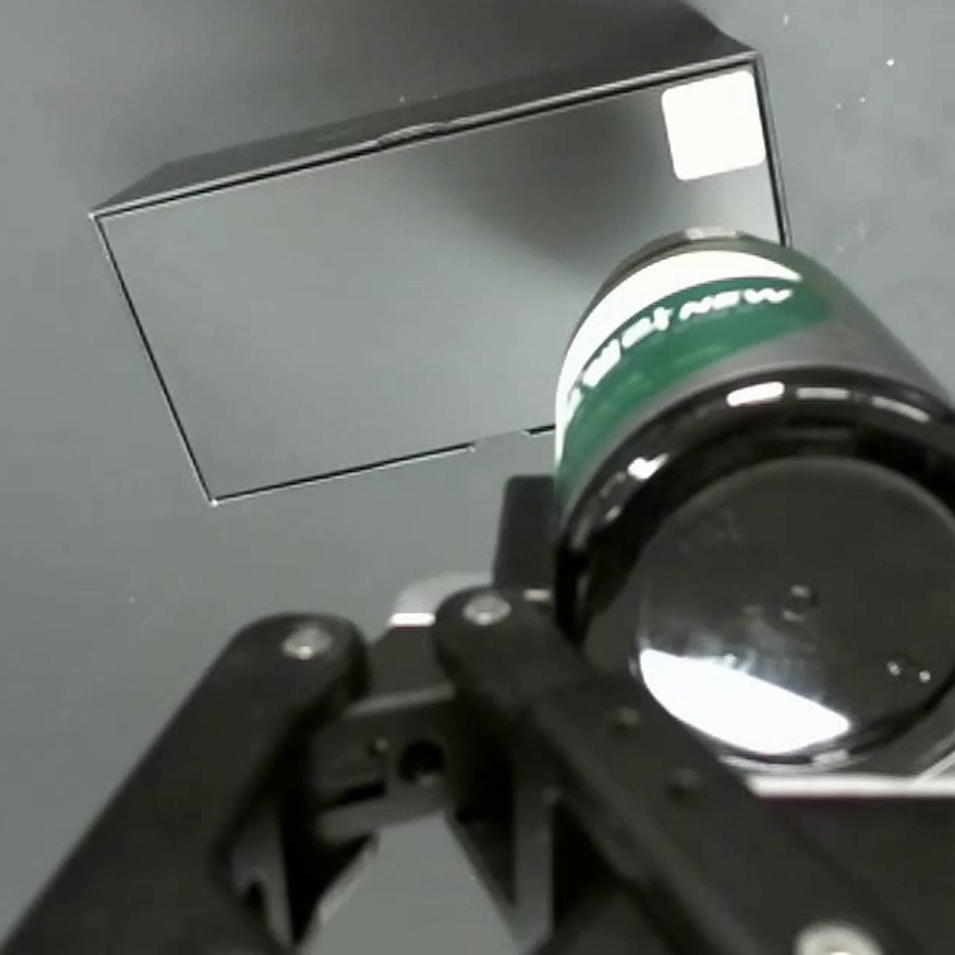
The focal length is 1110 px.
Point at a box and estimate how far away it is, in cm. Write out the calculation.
Pixel: (400, 295)
Opposite edges: (152, 362), (776, 169)
Span in the image = sqrt((776 - 152)^2 + (362 - 169)^2) = 653 px
True span: about 19.8 cm
Distance from the camera = focal length * true span / span in the image = 1110 * 19.8 / 653 = 33.7 cm
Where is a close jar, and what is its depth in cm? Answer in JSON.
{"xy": [794, 515], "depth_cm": 13.7}
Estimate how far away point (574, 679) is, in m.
0.103
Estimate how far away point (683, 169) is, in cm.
32.3
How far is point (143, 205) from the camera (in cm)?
32.8
